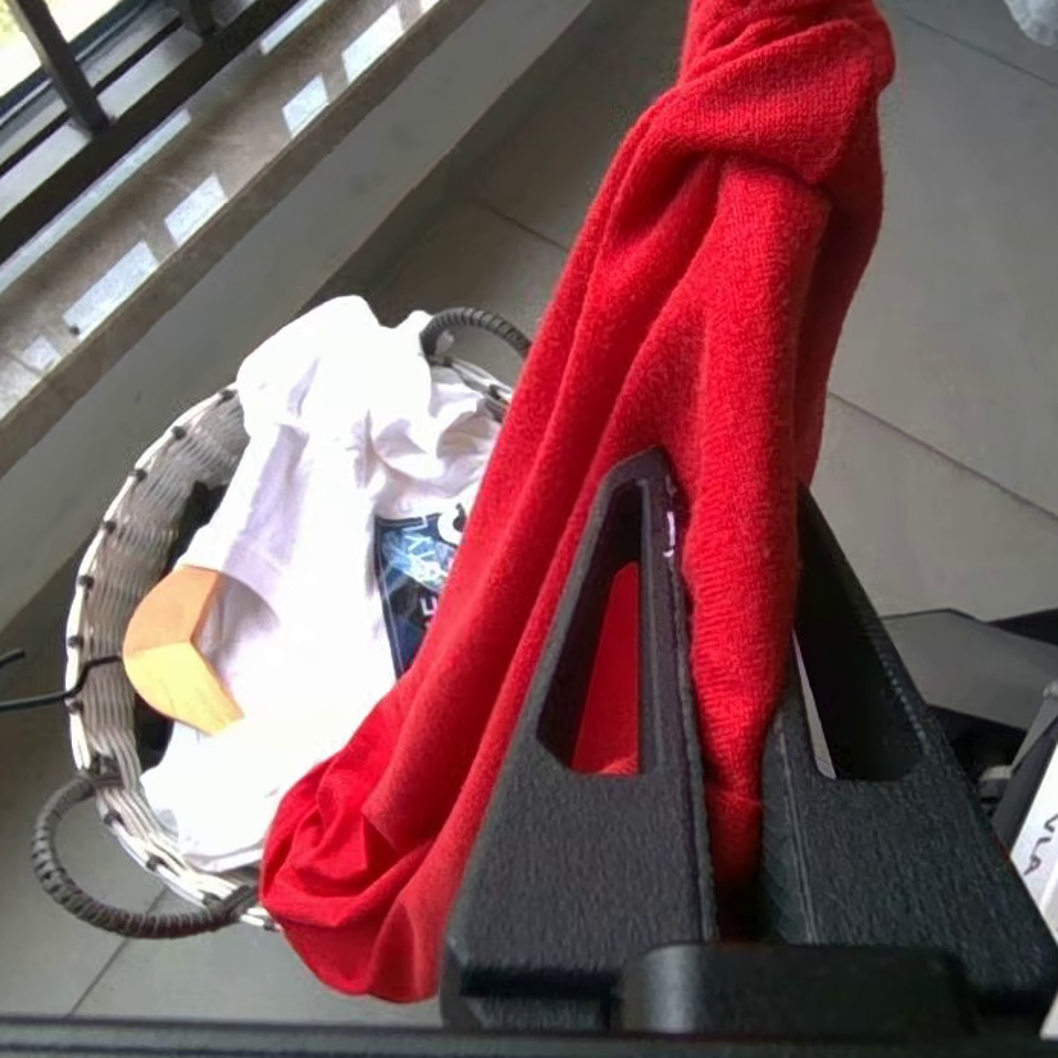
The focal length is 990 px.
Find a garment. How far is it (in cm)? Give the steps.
Position in the image: (327, 541)
Edges: (212, 870), (392, 328)
Size in pixels = √((392 - 212)² + (870 - 328)²) = 571 px
True size ≈ 36.9 cm
Distance from the camera = focal length × true size / size in pixels = 990 × 36.9 / 571 = 64.0 cm
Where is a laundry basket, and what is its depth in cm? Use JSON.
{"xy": [185, 464], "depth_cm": 70.2}
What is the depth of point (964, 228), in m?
1.230
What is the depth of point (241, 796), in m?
0.602
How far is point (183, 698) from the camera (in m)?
0.617
